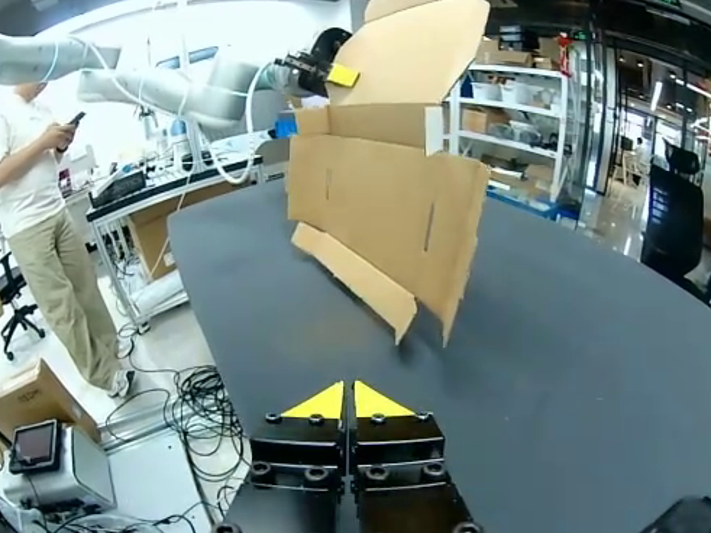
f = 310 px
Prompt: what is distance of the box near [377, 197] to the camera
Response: 0.30 m from the camera.

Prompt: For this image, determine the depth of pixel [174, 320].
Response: 1.47 m from the camera.

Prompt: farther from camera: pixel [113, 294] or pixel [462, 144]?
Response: It would be pixel [462, 144].

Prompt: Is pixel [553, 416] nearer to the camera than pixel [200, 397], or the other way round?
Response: That's pixel [553, 416].

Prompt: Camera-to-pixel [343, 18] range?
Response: The camera is 2.99 m from pixel [343, 18].

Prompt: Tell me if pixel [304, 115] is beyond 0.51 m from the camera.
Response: Nope.

